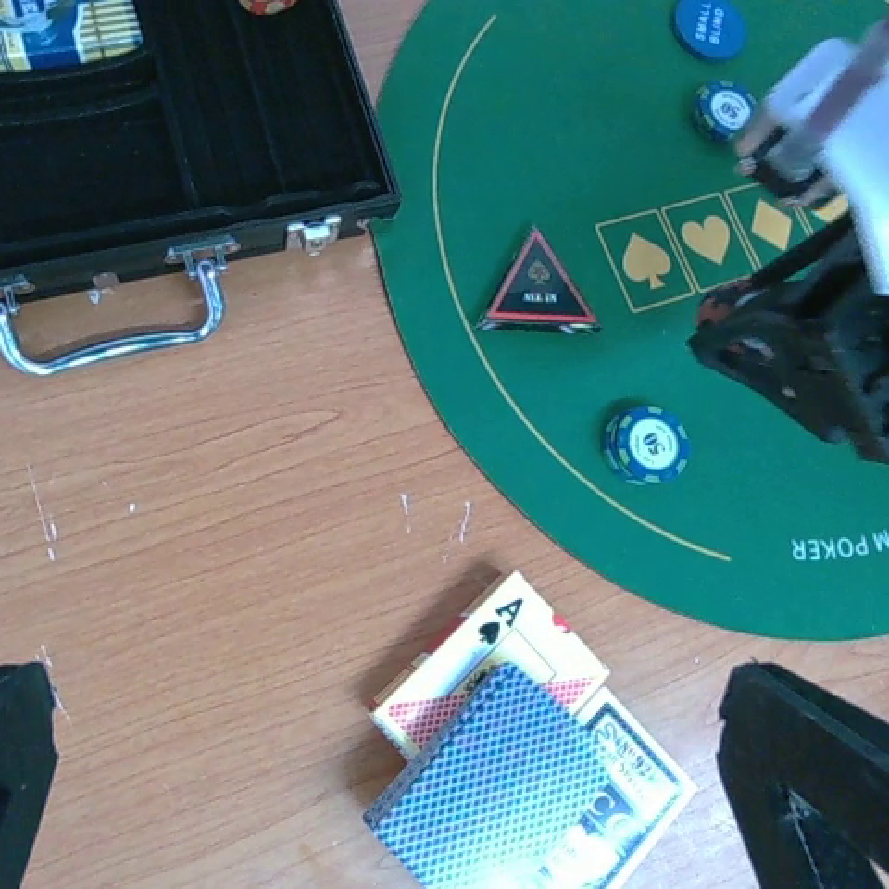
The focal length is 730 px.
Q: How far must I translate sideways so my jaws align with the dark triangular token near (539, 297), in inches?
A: 3 right
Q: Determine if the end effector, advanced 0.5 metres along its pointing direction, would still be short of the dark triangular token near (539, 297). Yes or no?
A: no
